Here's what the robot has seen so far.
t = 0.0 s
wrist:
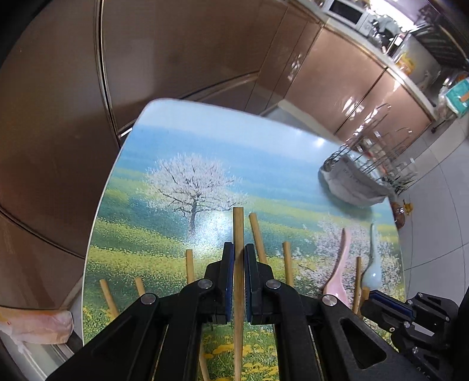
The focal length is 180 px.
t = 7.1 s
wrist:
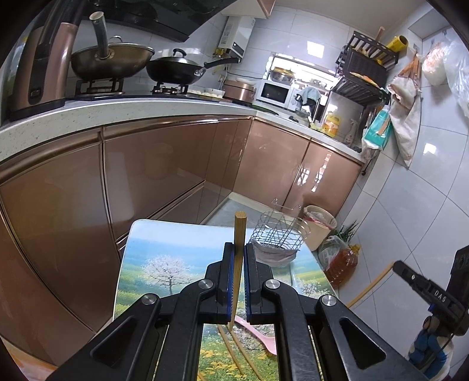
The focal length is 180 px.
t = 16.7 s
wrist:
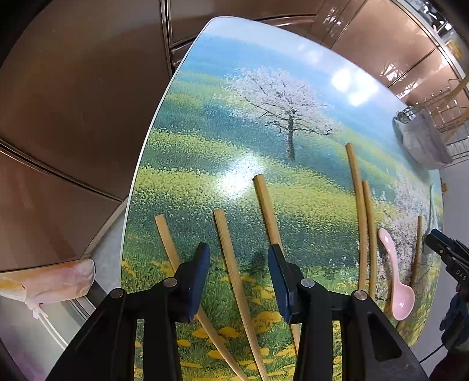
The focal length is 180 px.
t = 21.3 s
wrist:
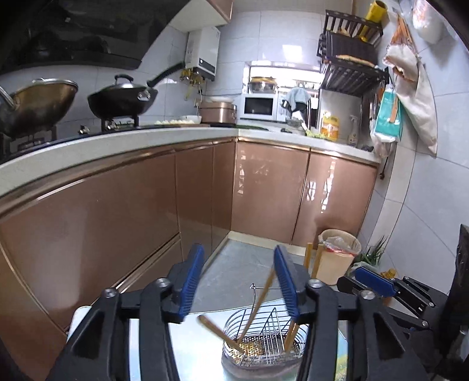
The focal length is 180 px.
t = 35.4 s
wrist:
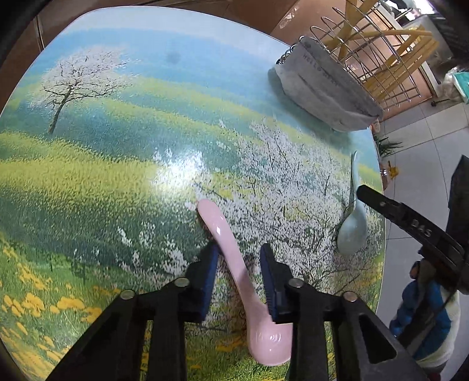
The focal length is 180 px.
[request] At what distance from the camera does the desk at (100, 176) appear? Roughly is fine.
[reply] The desk at (100, 176) sits about 10cm away.
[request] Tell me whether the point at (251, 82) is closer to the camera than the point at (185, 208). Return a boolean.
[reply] False
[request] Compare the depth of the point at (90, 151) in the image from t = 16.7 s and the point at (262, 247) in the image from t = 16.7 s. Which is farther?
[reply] I think the point at (90, 151) in the image from t = 16.7 s.
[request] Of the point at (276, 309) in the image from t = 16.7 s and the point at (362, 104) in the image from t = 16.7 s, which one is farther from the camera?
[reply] The point at (362, 104) in the image from t = 16.7 s, it's more distant.
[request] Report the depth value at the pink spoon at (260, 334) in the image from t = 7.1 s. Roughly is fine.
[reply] Roughly 29cm.
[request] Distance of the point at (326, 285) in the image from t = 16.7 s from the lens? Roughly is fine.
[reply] Around 14cm.
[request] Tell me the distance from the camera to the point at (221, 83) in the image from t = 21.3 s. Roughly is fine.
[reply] The camera is 149cm from the point at (221, 83) in the image from t = 21.3 s.
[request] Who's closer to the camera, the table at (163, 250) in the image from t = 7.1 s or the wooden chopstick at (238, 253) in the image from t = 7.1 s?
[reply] The wooden chopstick is in front.
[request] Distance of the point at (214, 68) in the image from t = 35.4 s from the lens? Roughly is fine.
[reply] 16cm from the camera.
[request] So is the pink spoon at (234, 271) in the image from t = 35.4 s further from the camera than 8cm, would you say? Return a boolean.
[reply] True
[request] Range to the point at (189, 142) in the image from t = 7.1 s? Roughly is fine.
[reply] 64cm or so.
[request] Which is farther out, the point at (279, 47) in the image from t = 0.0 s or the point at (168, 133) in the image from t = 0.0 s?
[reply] The point at (279, 47) in the image from t = 0.0 s is deeper.
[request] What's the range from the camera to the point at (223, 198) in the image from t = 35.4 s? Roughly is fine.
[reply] Looks like 13cm.
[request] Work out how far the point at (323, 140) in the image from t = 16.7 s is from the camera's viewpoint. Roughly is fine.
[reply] 17cm or so.
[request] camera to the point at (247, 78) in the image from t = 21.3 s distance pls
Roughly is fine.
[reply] Around 146cm.
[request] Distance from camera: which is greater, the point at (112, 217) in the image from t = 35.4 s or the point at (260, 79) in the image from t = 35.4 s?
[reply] The more distant is the point at (260, 79) in the image from t = 35.4 s.
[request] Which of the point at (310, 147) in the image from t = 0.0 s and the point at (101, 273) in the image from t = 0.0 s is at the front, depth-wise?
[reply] The point at (101, 273) in the image from t = 0.0 s is nearer.
